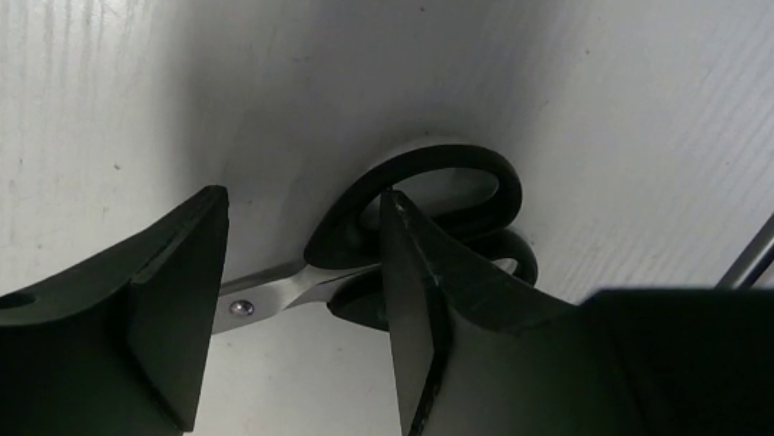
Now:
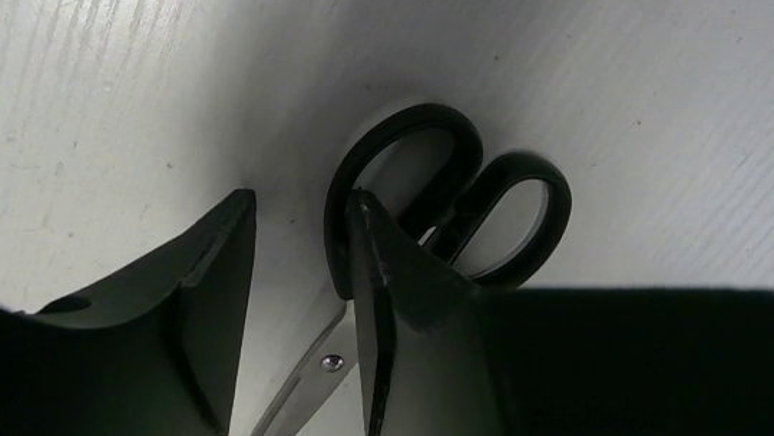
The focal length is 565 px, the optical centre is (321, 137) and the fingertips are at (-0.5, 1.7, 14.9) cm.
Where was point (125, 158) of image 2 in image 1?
[73, 167]
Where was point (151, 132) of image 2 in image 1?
[93, 139]
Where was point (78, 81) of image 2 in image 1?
[8, 99]
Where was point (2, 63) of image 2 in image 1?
out of view
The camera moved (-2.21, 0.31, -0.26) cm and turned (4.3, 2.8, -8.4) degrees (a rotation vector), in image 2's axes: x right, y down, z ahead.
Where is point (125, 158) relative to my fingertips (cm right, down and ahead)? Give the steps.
Match in image 1: (73, 167)
Lens distortion: small
With the camera's turn undone = (73, 167) rotated by (-4.3, -2.8, 8.4) degrees = (33, 171)
Shift in x = 33 - 125 = -92 px
Pixels from centre = 33 - 321 = -288 px
Depth = (focal length * move right - pixels from centre * move ahead) / shift = (565 * (-2.21) - (-288) * (-0.26)) / (-92) = (-1248.65 - 74.88) / (-92) = -1323.53 / (-92) = 14.4 cm
Right of the camera = (x - centre x) * depth / focal length = (125 - 321) * 14.4 / 565 = -5.0 cm
Down from the camera = (y - centre y) * depth / focal length = (158 - 137) * 14.4 / 565 = 0.5 cm
Offset = (right, down, depth) - fingertips = (-5.0, 0.5, 14.4) - (-0.5, 1.7, 14.9) = (-4.5, -1.2, -0.5) cm
Would the fingertips close on that exact spot? maybe
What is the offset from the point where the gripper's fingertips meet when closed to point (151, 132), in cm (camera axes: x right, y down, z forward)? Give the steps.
Match in image 1: (93, 139)
Lens distortion: small
With the camera's turn undone = (93, 139) rotated by (-4.3, -2.8, 8.4) degrees = (59, 146)
Shift in x = 59 - 151 = -92 px
Pixels from centre = 59 - 321 = -262 px
Depth = (focal length * move right - pixels from centre * move ahead) / shift = (565 * (-2.21) - (-262) * (-0.26)) / (-92) = (-1248.65 - 68.12) / (-92) = -1316.77 / (-92) = 14.3 cm
Right of the camera = (x - centre x) * depth / focal length = (151 - 321) * 14.3 / 565 = -4.3 cm
Down from the camera = (y - centre y) * depth / focal length = (132 - 137) * 14.3 / 565 = -0.1 cm
Offset = (right, down, depth) - fingertips = (-4.3, -0.1, 14.3) - (-0.5, 1.7, 14.9) = (-3.8, -1.8, -0.6) cm
Would the fingertips close on that exact spot? maybe
